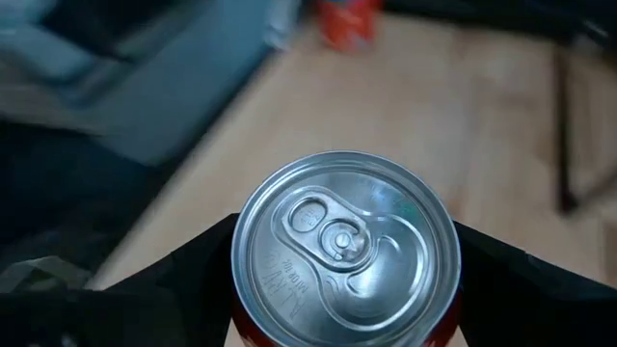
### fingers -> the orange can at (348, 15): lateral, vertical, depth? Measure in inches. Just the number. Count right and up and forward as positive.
[0.9, 3.7, 10.1]

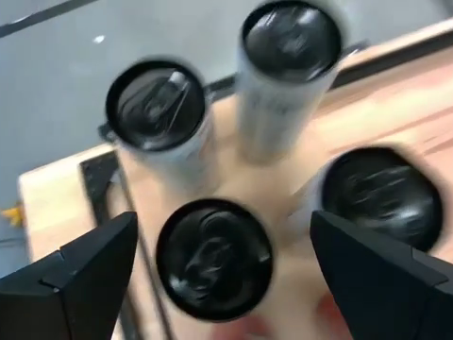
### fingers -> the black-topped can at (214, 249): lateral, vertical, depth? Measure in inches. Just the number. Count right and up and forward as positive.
[-0.1, -0.9, 0.7]

